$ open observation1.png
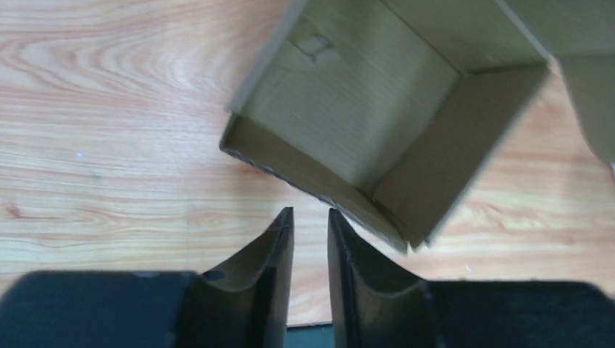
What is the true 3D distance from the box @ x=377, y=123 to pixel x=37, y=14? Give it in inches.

About 7.1in

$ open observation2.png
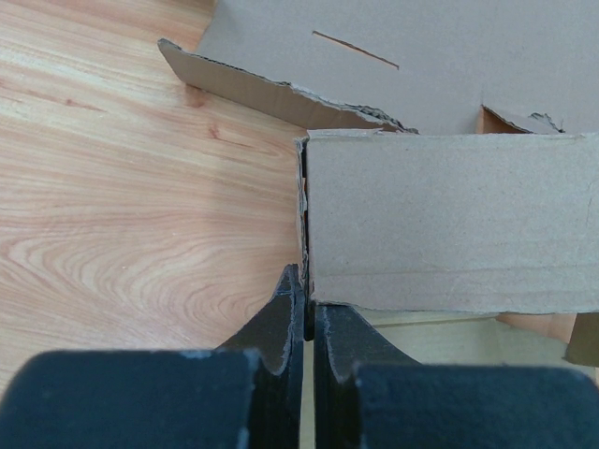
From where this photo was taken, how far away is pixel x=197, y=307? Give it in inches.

About 7.9in

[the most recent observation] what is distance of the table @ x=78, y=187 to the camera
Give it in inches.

About 8.1in

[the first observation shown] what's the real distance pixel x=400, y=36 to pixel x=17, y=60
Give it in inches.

About 7.8in

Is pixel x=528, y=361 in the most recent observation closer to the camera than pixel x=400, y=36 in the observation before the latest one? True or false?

False

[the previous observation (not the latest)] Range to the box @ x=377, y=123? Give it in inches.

About 7.6in

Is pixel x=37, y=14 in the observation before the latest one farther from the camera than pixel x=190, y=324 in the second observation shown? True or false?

False

